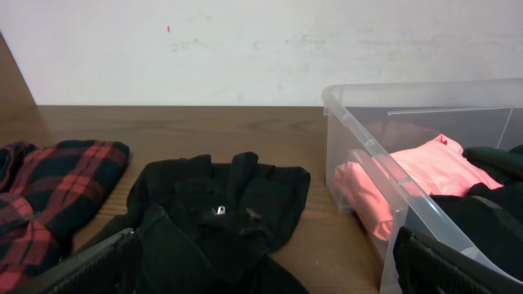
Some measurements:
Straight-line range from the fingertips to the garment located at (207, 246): 127 millimetres.
